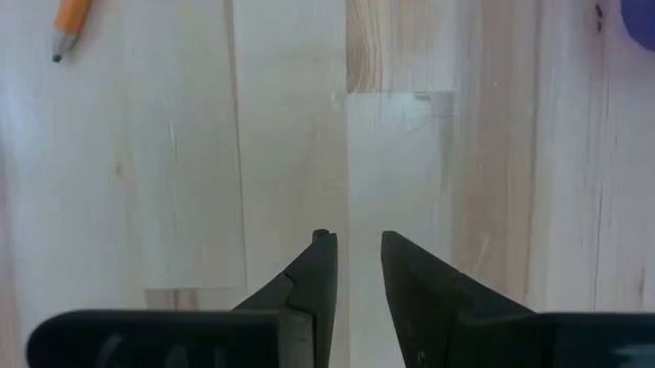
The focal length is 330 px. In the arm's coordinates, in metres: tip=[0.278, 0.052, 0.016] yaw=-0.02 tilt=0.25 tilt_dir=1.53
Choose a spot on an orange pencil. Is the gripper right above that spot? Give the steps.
Orange pencil: pixel (67, 26)
Where the gripper would land: (354, 222)
Error right in the image: about -0.110 m
Error up in the image: about 0.077 m
Image right, in the arm's axes = (cos(yaw), sin(yaw)) = (cos(-0.02), sin(-0.02)) = (1.000, -0.020)
Image up, in the arm's axes = (-sin(yaw), cos(yaw)) = (0.020, 1.000)
Move = error right * image right + error up * image up = -0.110 * (1.000, -0.020) + 0.077 * (0.020, 1.000) = (-0.108, 0.079) m
Goal = tip + move = (0.278, 0.052) + (-0.108, 0.079) = (0.170, 0.131) m
Distance to move = sqrt((-0.108)^2 + 0.079^2) = 0.134 m
Lined up (within 0.02 m)? 0.134 >= 0.02, so no
